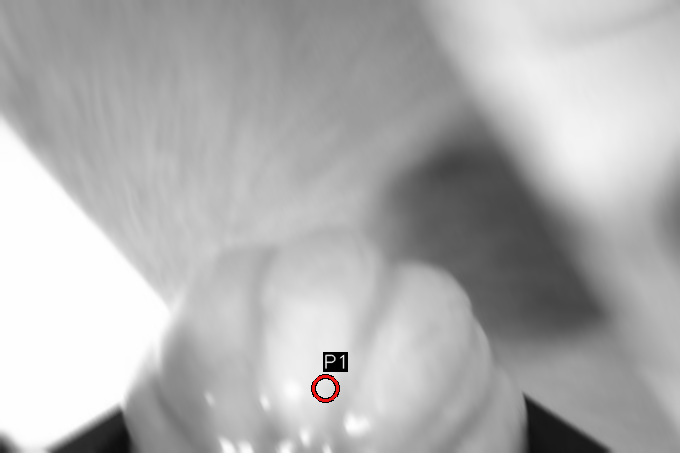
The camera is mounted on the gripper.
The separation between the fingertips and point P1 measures 0.048 metres.
